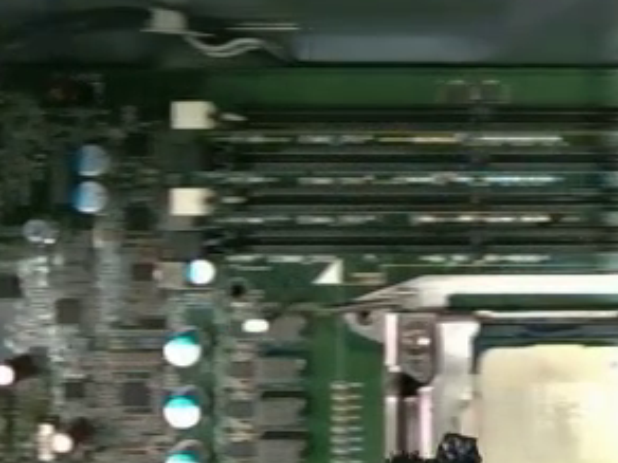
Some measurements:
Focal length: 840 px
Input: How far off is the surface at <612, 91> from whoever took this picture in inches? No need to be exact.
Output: 8 inches
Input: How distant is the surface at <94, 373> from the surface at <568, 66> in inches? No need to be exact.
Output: 6 inches
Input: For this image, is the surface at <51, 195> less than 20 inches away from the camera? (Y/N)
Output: Y
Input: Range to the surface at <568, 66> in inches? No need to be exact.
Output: 8 inches
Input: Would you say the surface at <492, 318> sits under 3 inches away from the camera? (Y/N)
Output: N
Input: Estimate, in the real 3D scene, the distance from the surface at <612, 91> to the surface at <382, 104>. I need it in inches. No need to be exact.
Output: 2 inches
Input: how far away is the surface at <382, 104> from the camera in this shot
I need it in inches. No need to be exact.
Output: 8 inches
